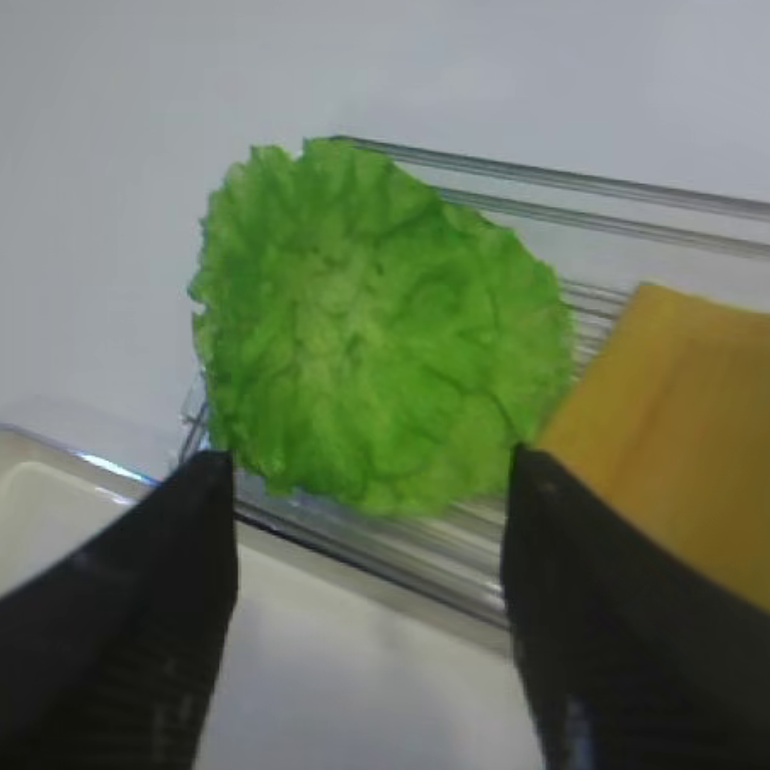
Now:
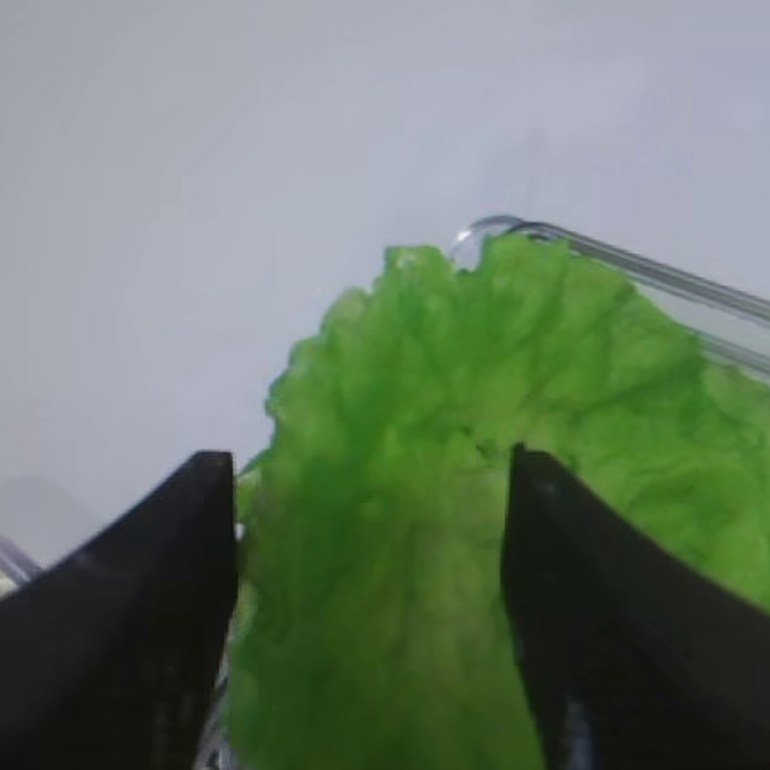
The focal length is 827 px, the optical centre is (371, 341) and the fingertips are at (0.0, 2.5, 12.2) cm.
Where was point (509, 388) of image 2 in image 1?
[334, 225]
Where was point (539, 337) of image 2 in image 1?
[346, 195]
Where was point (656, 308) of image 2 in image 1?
[409, 175]
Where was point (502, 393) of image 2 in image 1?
[331, 228]
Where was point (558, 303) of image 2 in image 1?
[353, 175]
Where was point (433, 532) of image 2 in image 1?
[304, 306]
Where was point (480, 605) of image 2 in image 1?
[338, 349]
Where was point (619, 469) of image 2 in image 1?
[406, 267]
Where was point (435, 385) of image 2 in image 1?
[291, 221]
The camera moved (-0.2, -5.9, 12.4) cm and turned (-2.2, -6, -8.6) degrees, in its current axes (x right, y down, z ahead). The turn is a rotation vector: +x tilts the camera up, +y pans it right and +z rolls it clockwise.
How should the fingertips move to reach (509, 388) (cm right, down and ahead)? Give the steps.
In image 1: (334, 225)
Lens distortion: small
With the camera's turn undone = (334, 225) rotated by (2.2, 6, 8.6) degrees = (441, 195)
Disparity in y = 195 - 388 = -193 px
Pixels from centre = 195 - 341 = -146 px
Depth = (focal length * move down - pixels from centre * move ahead) / disparity = (827 * (-5.9) - (-146) * 12.4) / (-193) = (-4879.3 - (-1810.4)) / (-193) = -3068.9 / (-193) = 15.9 cm
Right of the camera = (x - centre x) * depth / focal length = (509 - 371) * 15.9 / 827 = 2.7 cm
Down from the camera = (y - centre y) * depth / focal length = (388 - 341) * 15.9 / 827 = 0.9 cm
Offset = (right, down, depth) - fingertips = (2.7, 0.9, 15.9) - (0.0, 2.5, 12.2) = (2.7, -1.6, 3.7) cm
Between the fingers? no
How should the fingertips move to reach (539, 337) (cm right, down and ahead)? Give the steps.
In image 1: (346, 195)
Lens distortion: small
With the camera's turn undone = (346, 195) rotated by (2.2, 6, 8.6) degrees = (457, 166)
Disparity in y = 166 - 337 = -171 px
Pixels from centre = 166 - 341 = -175 px
Depth = (focal length * move down - pixels from centre * move ahead) / disparity = (827 * (-5.9) - (-175) * 12.4) / (-171) = (-4879.3 - (-2170)) / (-171) = -2709.3 / (-171) = 15.8 cm
Right of the camera = (x - centre x) * depth / focal length = (539 - 371) * 15.8 / 827 = 3.2 cm
Down from the camera = (y - centre y) * depth / focal length = (337 - 341) * 15.8 / 827 = -0.1 cm
Offset = (right, down, depth) - fingertips = (3.2, -0.1, 15.8) - (0.0, 2.5, 12.2) = (3.2, -2.6, 3.6) cm
Between the fingers? no
